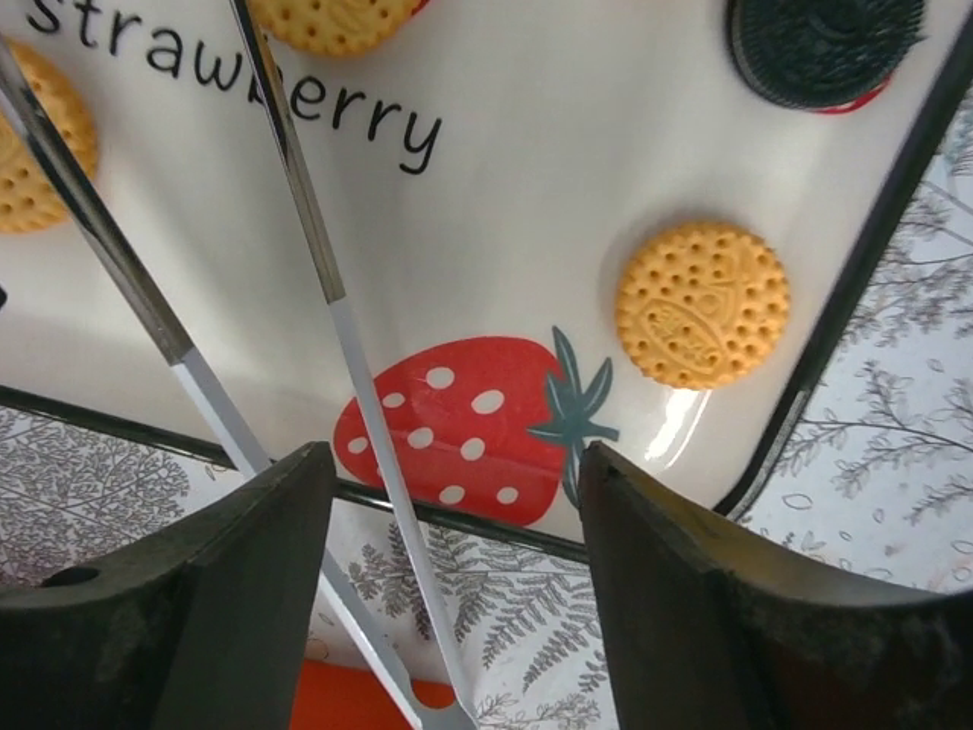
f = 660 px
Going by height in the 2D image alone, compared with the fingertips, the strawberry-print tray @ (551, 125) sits higher.
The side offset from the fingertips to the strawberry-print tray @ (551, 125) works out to 3 cm right.
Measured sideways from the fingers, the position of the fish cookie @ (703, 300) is 7 cm right.
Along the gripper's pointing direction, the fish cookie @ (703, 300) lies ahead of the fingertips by 5 cm.
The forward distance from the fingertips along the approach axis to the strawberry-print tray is 8 cm.
